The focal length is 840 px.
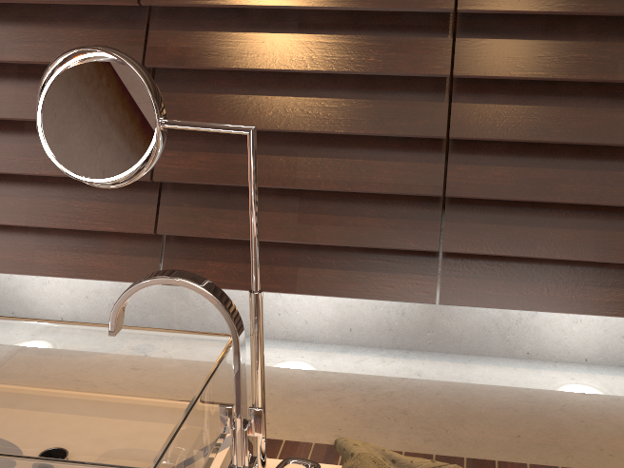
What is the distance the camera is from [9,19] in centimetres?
287

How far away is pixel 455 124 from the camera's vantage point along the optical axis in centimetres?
266

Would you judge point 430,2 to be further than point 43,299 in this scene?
No

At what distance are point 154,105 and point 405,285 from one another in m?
1.89

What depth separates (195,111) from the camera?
2800 millimetres

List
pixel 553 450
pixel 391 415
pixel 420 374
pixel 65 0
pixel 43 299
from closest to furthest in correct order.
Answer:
1. pixel 553 450
2. pixel 391 415
3. pixel 65 0
4. pixel 420 374
5. pixel 43 299

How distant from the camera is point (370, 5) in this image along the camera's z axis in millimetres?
2577

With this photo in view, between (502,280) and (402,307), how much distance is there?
1.33 ft

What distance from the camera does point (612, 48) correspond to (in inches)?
99.6

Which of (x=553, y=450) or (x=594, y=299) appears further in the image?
(x=594, y=299)

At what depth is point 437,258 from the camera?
2863mm

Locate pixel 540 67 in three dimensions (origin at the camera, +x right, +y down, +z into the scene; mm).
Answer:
(687, -500, 2553)

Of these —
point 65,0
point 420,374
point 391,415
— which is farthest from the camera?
point 420,374

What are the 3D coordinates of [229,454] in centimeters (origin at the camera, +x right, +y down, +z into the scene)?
(-11, 30, 113)

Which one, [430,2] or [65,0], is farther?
[65,0]

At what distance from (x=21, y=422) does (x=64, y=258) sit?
1.97 metres

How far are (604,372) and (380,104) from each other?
4.05ft

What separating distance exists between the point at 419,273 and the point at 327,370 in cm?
47

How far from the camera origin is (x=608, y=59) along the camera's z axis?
2.53m

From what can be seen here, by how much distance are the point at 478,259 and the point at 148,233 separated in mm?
1140

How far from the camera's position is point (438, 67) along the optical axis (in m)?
2.60

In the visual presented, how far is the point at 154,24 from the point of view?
2.78 meters

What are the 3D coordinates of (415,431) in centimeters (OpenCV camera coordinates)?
(30, 58, 244)
